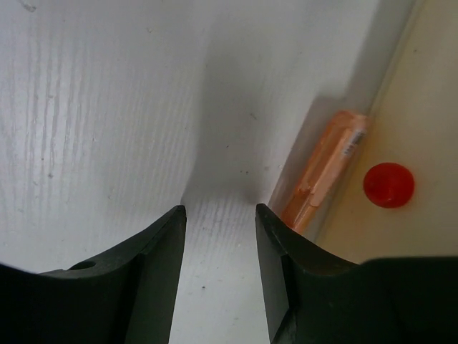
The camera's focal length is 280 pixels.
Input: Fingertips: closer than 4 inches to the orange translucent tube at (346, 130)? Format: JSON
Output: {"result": true}
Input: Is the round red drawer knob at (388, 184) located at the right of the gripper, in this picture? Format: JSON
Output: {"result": true}
